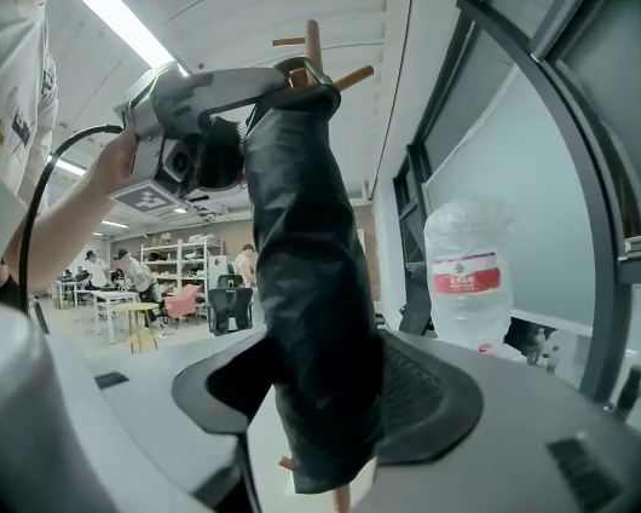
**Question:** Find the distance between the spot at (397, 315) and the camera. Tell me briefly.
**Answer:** Looking through the camera, the spot at (397, 315) is about 280.3 cm away.

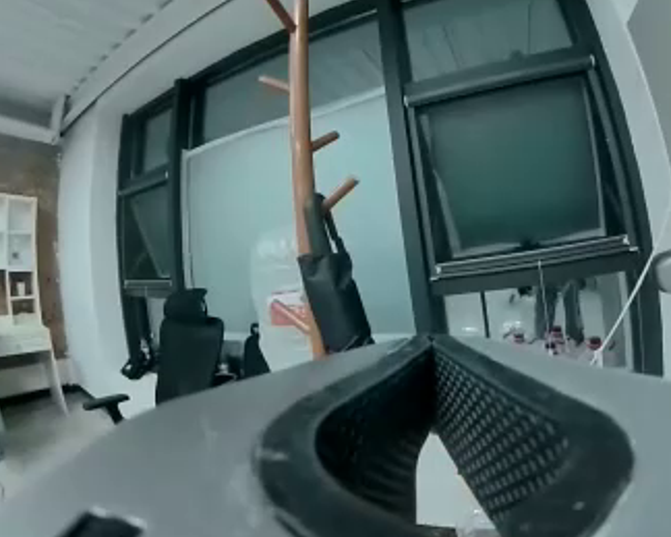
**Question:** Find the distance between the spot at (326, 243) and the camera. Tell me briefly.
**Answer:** Looking through the camera, the spot at (326, 243) is about 44.2 cm away.

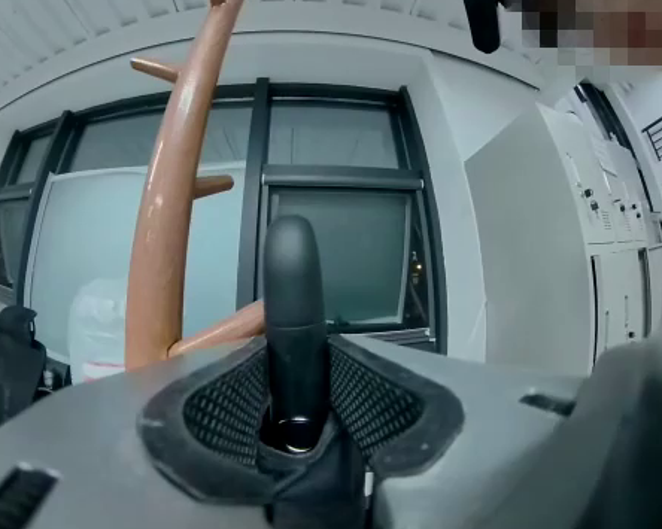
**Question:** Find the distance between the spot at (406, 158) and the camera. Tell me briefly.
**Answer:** Looking through the camera, the spot at (406, 158) is about 133.9 cm away.

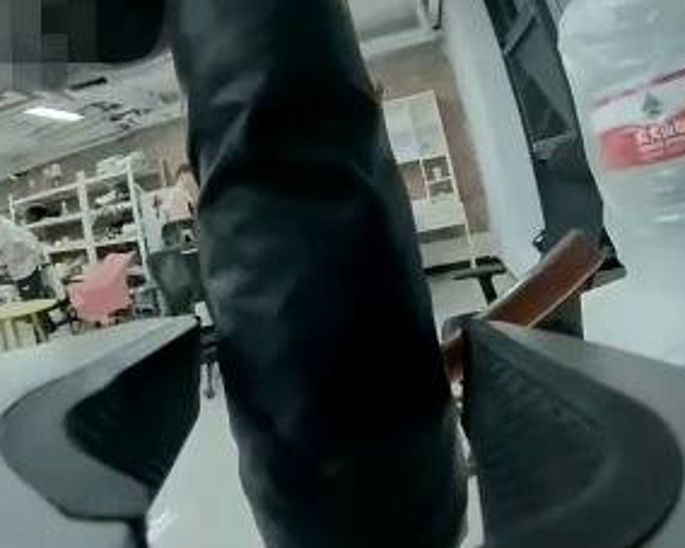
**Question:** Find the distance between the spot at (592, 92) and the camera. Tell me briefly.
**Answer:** Looking through the camera, the spot at (592, 92) is about 41.8 cm away.

